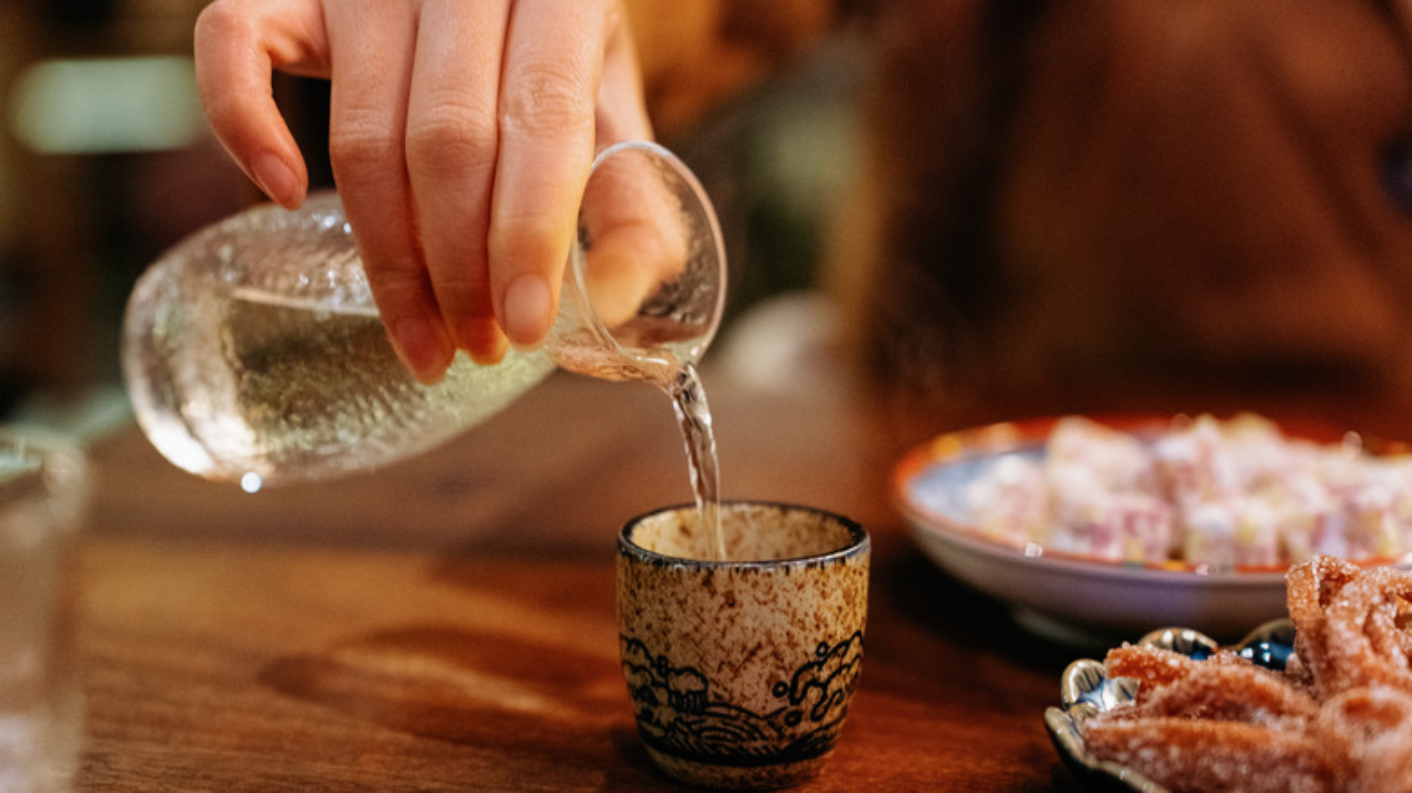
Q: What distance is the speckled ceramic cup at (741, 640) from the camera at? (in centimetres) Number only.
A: 29.8
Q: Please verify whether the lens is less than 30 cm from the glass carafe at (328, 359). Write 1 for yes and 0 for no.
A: 0
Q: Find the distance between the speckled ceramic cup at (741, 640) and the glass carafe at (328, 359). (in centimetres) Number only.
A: 14.3
